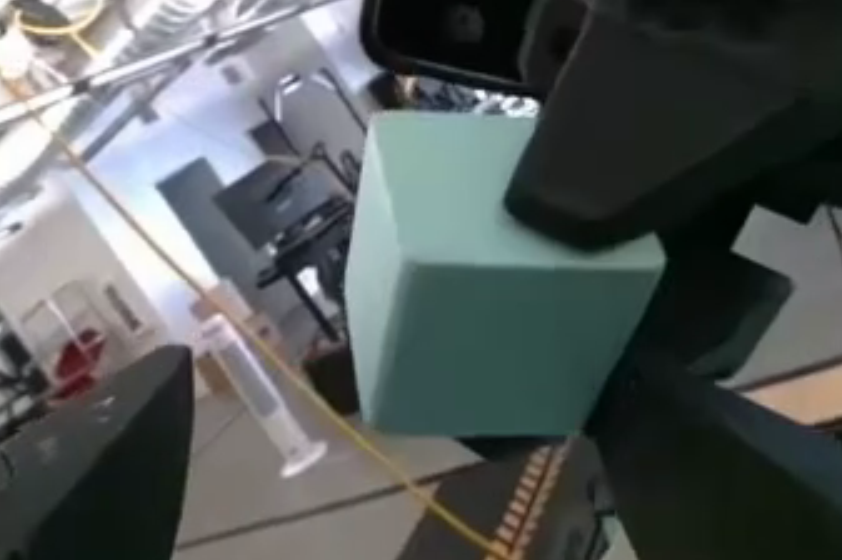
**fingers to the cube how far**
2.2 centimeters

